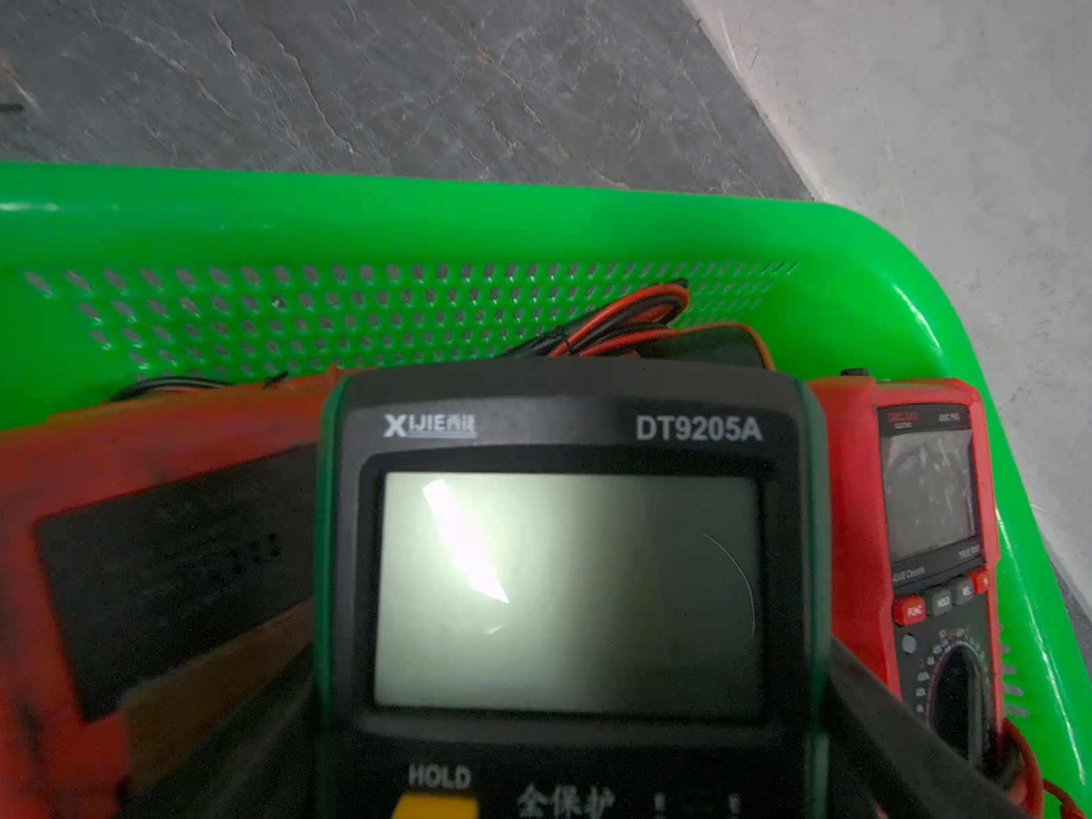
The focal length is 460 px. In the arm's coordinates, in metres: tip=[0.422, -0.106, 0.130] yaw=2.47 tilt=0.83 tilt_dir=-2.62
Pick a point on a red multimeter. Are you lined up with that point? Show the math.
Red multimeter: pixel (929, 510)
Spot straight below the gripper: (569, 650)
Offset right in the image: about 0.130 m
Offset up in the image: about 0.027 m
Image right, in the arm's axes = (cos(yaw), sin(yaw)) = (cos(2.47), sin(2.47)) = (-0.783, 0.622)
Image up, in the arm's axes = (-sin(yaw), cos(yaw)) = (-0.622, -0.783)
Move = offset right * image right + offset up * image up = 0.130 * (-0.783, 0.622) + 0.027 * (-0.622, -0.783) = (-0.119, 0.060) m
New position = tip + move = (0.422, -0.106) + (-0.119, 0.060) = (0.303, -0.046) m
Length of the move = sqrt((-0.119)^2 + 0.060^2) = 0.133 m
Lined up (within 0.02 m)? 0.133 >= 0.02, so no
